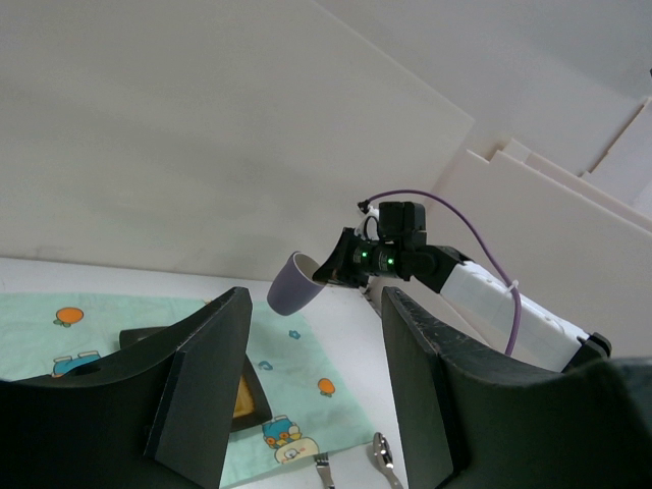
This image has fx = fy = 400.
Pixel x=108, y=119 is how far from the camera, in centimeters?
Pixel x=108, y=119 sits about 57.5 cm away.
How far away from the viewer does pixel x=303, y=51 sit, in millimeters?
About 655 mm from the camera.
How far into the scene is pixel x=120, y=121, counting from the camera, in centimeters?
I'd say 58.5 cm.
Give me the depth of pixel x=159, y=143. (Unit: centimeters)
About 63.3 cm.
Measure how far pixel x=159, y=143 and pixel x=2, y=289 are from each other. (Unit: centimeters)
Roughly 31.3 cm.
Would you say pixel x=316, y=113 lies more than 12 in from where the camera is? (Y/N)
Y
